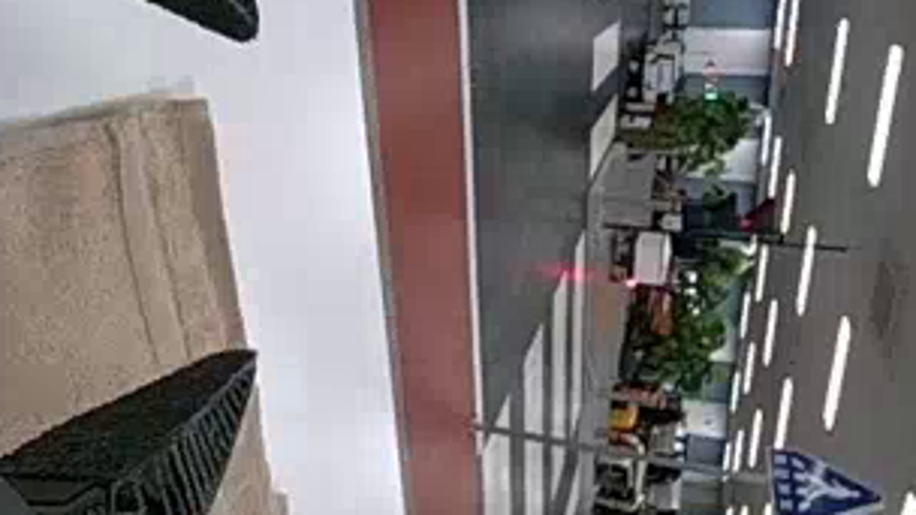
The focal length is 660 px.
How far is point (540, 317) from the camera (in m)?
5.093
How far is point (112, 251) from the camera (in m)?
0.284
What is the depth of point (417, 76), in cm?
254.3
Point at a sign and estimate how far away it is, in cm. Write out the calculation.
Location: (821, 495)
Edge pixels: (771, 490), (861, 482)
Span in the image = √((861 − 771)² + (490 − 482)²) = 90 px
Real span ≈ 42.3 cm
Distance = focal length × real span / span in the image = 660 × 42.3 / 90 = 310.2 cm
